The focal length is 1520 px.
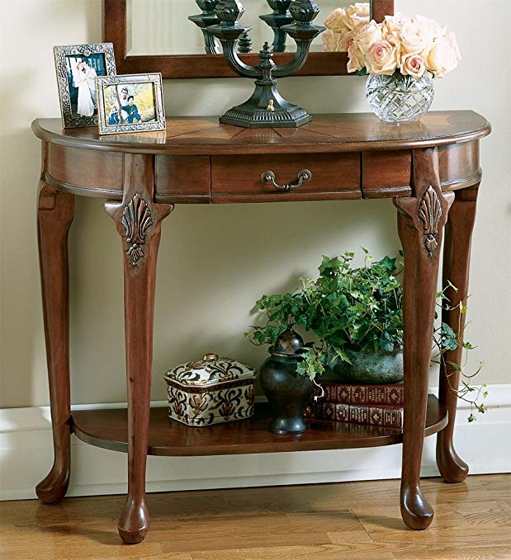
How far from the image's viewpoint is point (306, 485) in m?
4.35

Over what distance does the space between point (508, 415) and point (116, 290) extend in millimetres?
1220

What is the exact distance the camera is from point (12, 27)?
154 inches

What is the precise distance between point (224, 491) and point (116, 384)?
16.9 inches

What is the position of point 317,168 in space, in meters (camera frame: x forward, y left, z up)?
(3.40, -0.14, 0.25)

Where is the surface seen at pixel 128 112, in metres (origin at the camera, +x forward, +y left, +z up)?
(3.54, 0.30, 0.39)

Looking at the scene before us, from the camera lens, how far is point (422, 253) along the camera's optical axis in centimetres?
356

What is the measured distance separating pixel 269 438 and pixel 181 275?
60 centimetres

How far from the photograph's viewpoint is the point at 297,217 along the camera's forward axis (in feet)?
13.9

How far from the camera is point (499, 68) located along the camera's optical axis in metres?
4.21

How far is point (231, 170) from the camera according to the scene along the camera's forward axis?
3.37 meters

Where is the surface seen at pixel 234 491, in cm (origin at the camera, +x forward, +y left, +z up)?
(430, 6, -60)

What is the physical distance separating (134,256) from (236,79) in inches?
32.4

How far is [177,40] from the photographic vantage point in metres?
3.95

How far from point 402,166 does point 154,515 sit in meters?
1.23

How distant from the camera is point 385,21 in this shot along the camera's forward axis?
3.57 meters

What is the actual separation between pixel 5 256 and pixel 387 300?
1.04 metres

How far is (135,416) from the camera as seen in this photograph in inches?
142
